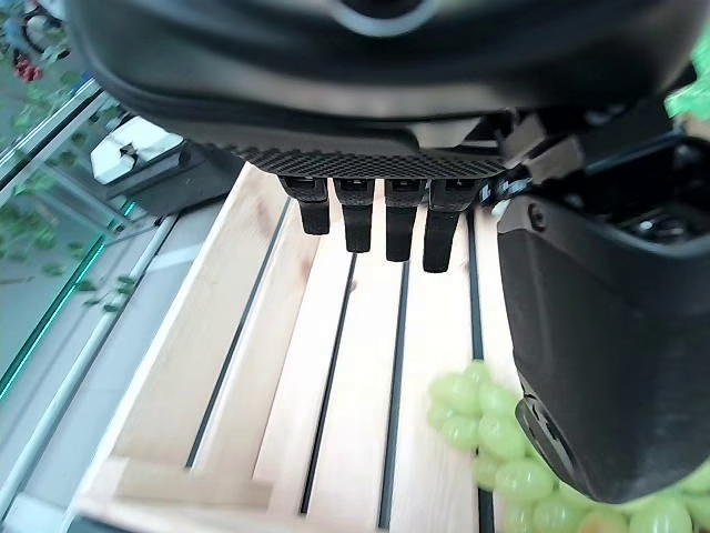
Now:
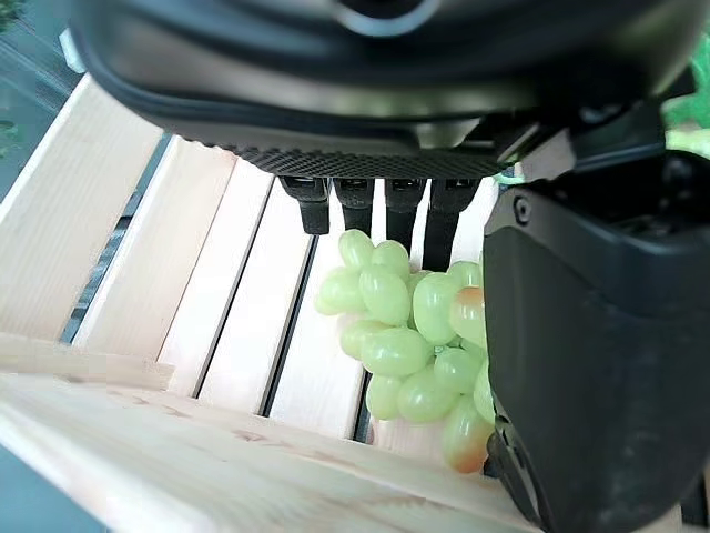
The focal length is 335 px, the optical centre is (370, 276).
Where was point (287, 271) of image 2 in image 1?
[380, 386]
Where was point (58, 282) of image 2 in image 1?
[189, 411]
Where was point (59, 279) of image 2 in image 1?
[190, 407]
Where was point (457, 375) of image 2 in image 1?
hidden
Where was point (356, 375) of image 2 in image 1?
[473, 489]
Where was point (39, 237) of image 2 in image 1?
[179, 370]
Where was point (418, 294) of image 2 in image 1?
hidden
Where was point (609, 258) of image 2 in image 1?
on the gripper
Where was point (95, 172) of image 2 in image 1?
[220, 308]
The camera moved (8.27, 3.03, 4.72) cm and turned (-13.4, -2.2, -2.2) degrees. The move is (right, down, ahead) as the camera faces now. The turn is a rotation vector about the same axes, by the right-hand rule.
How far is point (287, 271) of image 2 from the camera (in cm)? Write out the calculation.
Match in image 1: (380, 386)
Lens distortion: small
With the camera's turn undone = (380, 386) rotated by (13.4, 2.2, 2.2) degrees = (390, 305)
Parallax in x = 390 - 287 = 103 px
Pixels from centre = 390 - 370 = 20 px
Depth = (focal length · move right - pixels from centre · move ahead) / parallax = (335 · 8.27 - 20 · 4.72) / 103 = (2770.45 - 94.4) / 103 = 2676.05 / 103 = 26.0 cm
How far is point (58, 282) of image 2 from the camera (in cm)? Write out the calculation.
Match in image 1: (189, 411)
Lens distortion: small
With the camera's turn undone = (189, 411) rotated by (13.4, 2.2, 2.2) degrees = (212, 319)
Parallax in x = 212 - 58 = 154 px
Pixels from centre = 212 - 370 = -158 px
Depth = (focal length · move right - pixels from centre · move ahead) / parallax = (335 · 8.27 - (-158) · 4.72) / 154 = (2770.45 - (-745.76)) / 154 = 3516.21 / 154 = 22.8 cm
